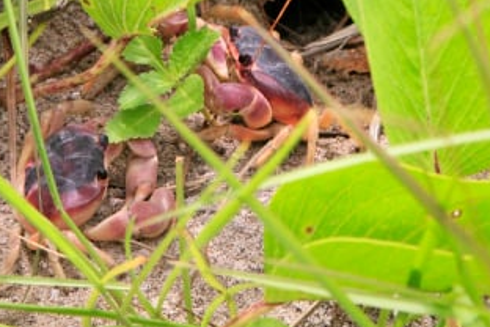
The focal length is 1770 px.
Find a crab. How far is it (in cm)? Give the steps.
Location: (90, 184)
Endpoints: (21, 156), (171, 209)
Apparent size = sqrt((171 - 21)**2 + (209 - 156)**2) = 159 px
Real size ~ 4.9 cm
Distance from the camera = focal length * real size / apparent size = 1770 * 4.9 / 159 = 54.5 cm
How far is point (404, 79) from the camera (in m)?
0.46
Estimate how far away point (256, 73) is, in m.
0.56
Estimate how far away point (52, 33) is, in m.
0.59
